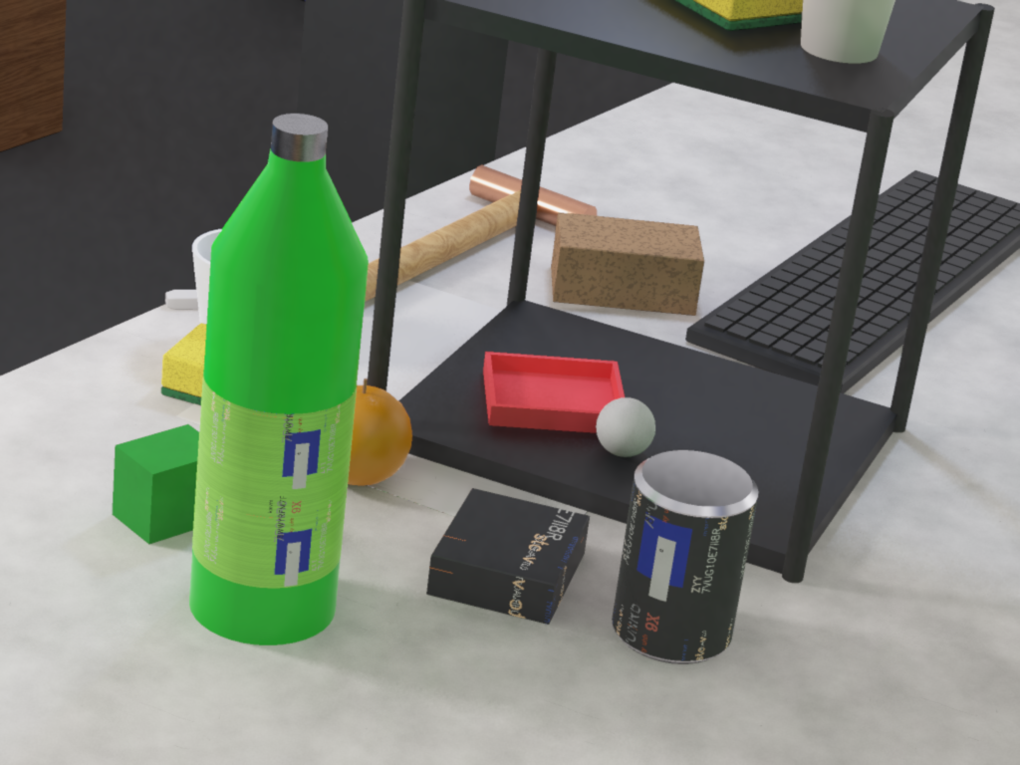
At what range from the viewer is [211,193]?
145.80 inches

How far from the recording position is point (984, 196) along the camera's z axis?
2156mm

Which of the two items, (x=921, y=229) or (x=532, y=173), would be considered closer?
(x=532, y=173)

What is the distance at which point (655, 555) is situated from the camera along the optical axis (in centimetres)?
144.9

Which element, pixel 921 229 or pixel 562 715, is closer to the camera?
pixel 562 715

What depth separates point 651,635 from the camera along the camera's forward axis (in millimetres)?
1472

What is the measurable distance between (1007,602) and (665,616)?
26.0 centimetres

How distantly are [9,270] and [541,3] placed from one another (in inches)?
78.23

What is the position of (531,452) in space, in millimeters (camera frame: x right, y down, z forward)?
(14, 47, 1661)

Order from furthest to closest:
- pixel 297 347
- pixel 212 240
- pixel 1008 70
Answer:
1. pixel 1008 70
2. pixel 212 240
3. pixel 297 347

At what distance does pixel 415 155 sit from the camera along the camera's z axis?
3.379 meters

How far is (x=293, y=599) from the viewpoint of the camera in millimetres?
1440

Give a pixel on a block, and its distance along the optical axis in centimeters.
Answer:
(156, 483), 151.6 centimeters

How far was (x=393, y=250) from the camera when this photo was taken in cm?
160.7

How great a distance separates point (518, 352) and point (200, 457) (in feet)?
1.367

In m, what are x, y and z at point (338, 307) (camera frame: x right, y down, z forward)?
(-0.095, -0.041, 1.361)

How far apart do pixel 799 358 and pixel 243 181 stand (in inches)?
80.28

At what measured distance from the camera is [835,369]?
1.508m

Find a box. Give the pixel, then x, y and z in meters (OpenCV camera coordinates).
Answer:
(508, 556), at (-0.001, 0.106, 1.513)
